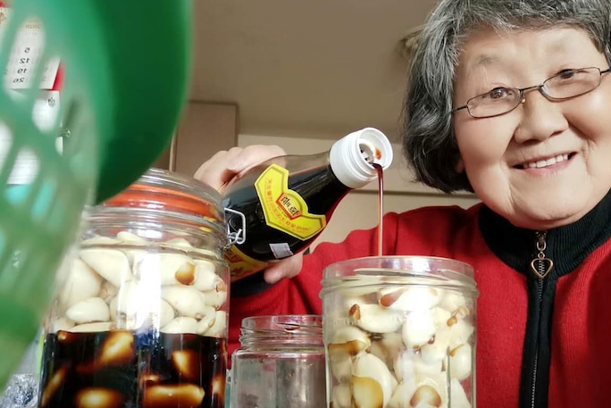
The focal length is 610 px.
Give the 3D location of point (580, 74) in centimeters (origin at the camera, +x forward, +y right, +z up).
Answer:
(73, 33, 16)

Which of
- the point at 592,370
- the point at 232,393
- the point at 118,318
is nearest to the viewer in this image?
the point at 118,318

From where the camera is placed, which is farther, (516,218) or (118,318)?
(516,218)

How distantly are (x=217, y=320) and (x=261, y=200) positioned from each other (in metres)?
0.20

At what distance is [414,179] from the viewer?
106 centimetres

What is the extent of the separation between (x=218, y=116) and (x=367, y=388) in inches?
82.3

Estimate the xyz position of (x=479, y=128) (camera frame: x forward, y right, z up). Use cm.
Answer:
(78, 22, 10)

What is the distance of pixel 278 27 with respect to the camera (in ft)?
6.21

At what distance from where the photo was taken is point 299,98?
235cm

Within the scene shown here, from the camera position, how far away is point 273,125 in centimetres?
260

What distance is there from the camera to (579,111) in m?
0.73

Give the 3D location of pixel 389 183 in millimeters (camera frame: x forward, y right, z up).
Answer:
(2700, 373, 91)

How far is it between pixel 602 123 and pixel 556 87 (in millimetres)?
70

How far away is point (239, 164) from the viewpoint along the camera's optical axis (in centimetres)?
71

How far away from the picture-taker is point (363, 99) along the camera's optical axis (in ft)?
7.66

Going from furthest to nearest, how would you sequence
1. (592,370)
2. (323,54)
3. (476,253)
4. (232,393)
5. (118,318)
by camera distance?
(323,54)
(476,253)
(592,370)
(232,393)
(118,318)

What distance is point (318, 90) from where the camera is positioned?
2.28 meters

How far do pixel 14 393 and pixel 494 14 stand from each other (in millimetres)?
680

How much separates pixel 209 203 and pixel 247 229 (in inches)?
6.2

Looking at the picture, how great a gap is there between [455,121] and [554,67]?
149 mm

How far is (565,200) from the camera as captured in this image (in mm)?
736

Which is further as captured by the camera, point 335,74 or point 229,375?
point 335,74
